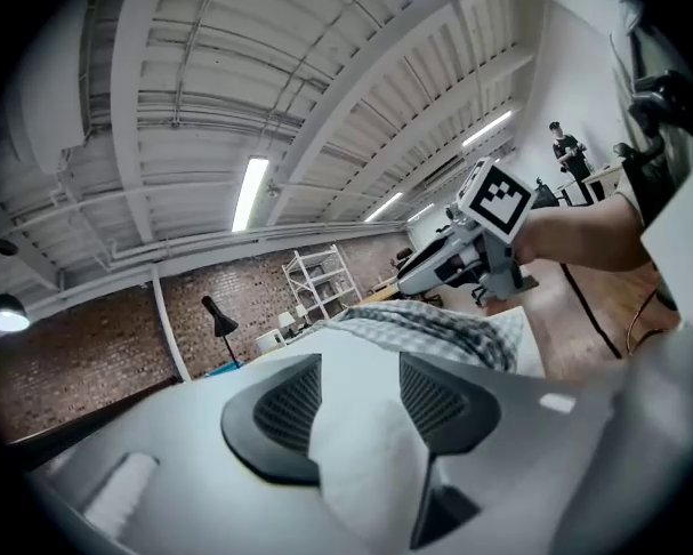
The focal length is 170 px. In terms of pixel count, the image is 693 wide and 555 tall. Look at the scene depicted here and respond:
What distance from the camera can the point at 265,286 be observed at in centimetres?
295.4

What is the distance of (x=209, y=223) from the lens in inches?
93.00

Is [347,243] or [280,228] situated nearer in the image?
[280,228]

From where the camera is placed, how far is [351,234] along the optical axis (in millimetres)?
4768

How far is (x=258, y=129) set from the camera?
1436 millimetres

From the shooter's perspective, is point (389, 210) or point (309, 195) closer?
point (309, 195)

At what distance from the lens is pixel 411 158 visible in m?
3.257

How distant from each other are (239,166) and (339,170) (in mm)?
1719

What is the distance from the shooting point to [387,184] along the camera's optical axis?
406.1cm

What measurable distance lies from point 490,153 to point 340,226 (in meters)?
5.175

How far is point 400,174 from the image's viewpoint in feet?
12.409

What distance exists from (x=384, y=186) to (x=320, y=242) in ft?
7.276

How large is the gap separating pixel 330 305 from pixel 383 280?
7.003 feet

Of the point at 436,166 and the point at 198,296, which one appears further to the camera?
the point at 436,166

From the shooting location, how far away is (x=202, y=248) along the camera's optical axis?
239.5cm

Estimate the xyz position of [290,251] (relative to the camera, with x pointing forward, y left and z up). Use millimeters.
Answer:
(3532, 1177, 534)

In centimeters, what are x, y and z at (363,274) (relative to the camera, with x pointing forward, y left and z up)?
(467.5, -46.6, 7.7)
